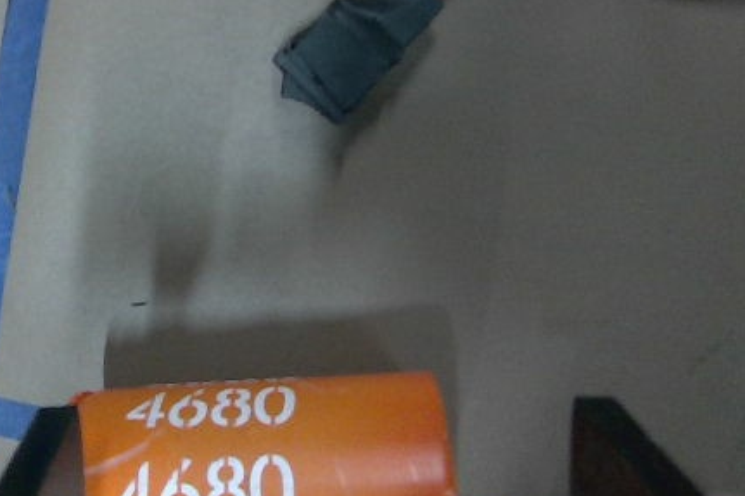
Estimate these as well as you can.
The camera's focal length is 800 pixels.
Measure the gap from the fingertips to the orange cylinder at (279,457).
roughly 1 centimeter
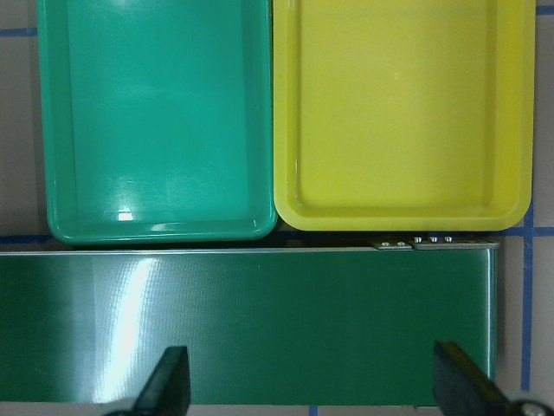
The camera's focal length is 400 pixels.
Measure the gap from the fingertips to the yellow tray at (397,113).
roughly 34 centimeters
